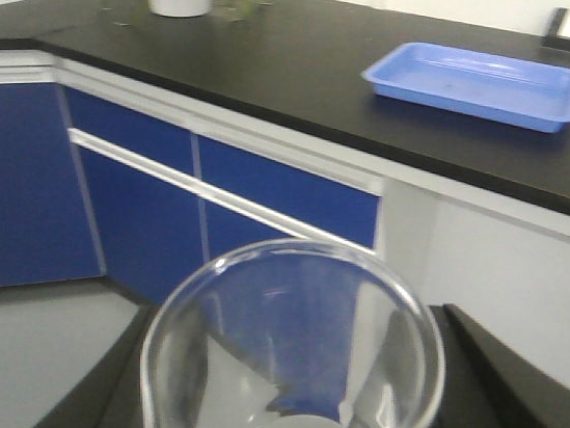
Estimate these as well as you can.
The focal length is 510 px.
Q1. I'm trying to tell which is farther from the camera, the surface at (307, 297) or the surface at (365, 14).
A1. the surface at (365, 14)

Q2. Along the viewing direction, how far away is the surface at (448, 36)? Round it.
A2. 1.17 m

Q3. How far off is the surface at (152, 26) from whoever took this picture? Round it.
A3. 1.18 m

